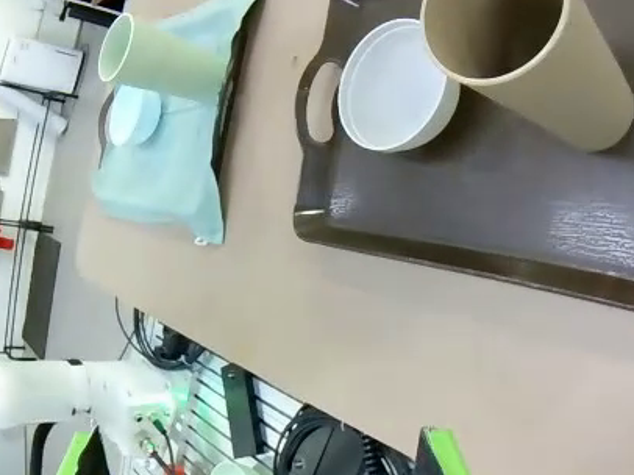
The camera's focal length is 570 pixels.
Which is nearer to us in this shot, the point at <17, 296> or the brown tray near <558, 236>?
brown tray near <558, 236>
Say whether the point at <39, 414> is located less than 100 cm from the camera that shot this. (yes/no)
yes
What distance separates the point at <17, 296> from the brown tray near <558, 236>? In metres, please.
4.324
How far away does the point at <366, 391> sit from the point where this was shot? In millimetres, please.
497
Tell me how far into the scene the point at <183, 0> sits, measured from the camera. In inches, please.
34.4
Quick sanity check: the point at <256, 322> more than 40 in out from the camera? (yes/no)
no
